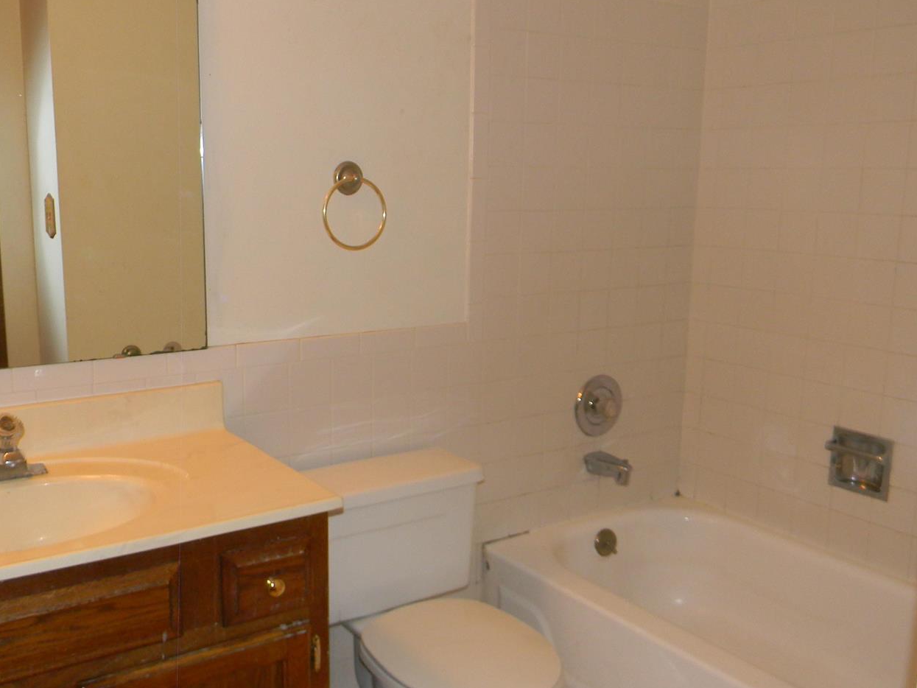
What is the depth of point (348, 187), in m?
2.093
